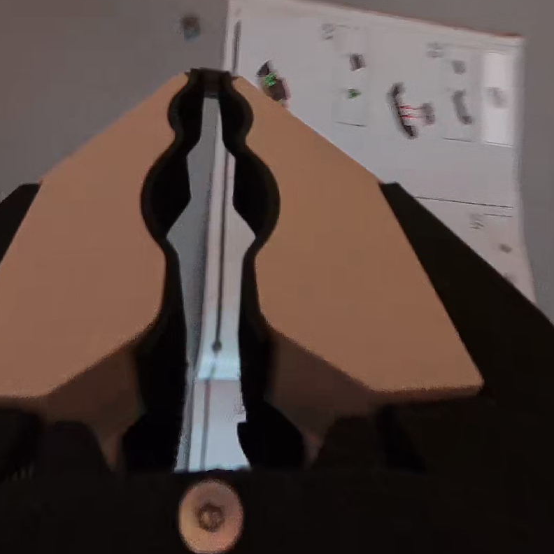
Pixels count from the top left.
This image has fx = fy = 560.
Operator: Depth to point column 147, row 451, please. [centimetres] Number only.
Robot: 27.8
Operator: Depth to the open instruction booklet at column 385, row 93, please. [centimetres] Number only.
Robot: 30.1
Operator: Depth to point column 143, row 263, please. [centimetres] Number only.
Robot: 8.2
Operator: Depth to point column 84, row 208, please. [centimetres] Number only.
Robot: 8.8
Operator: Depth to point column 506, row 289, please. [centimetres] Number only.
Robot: 8.3
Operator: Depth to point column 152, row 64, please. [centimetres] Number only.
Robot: 26.0
